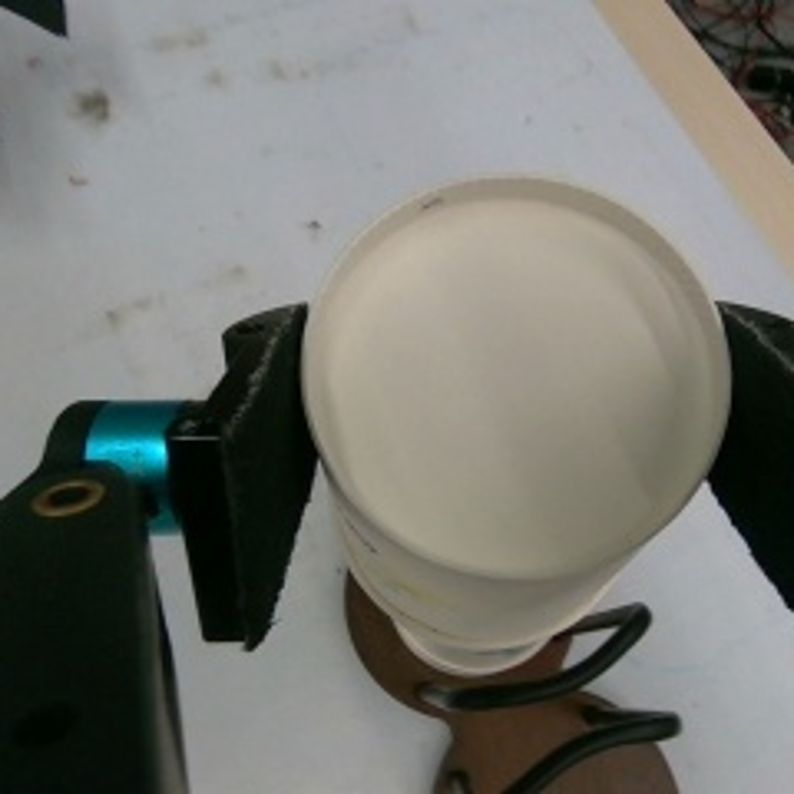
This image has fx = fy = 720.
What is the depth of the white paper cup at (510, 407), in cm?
9.8
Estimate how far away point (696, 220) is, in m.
0.433
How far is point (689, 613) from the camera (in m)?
0.341
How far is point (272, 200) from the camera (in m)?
0.413
